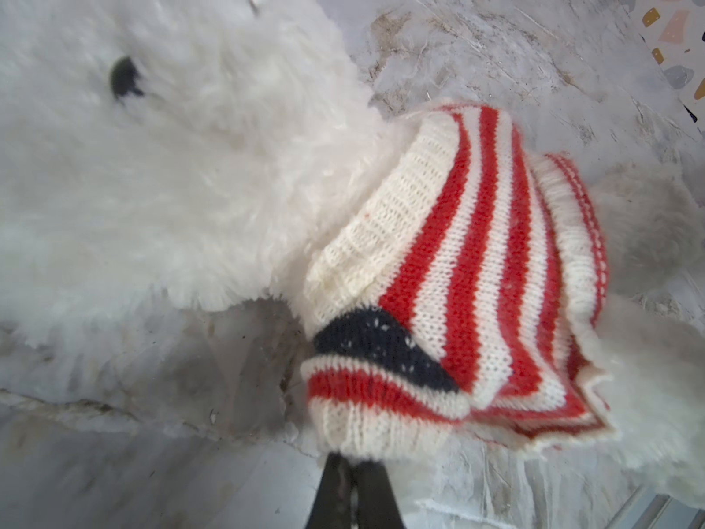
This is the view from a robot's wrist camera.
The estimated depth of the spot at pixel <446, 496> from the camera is 6.1 inches.
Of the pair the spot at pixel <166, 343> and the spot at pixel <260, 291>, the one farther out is the spot at pixel <166, 343>.
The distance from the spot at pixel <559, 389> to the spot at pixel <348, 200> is 3.3 inches.
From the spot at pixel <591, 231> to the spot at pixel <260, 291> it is 4.9 inches.
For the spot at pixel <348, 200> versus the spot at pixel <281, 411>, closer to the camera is the spot at pixel <348, 200>.
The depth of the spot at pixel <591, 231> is 4.5 inches.
